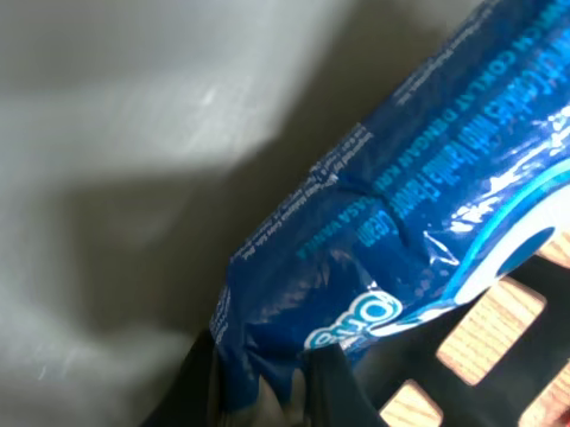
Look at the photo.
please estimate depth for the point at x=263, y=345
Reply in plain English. Approximately 2.8 in.
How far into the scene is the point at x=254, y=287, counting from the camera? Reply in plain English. 2.9 in from the camera.
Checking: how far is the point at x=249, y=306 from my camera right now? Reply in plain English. Its depth is about 2.9 in.
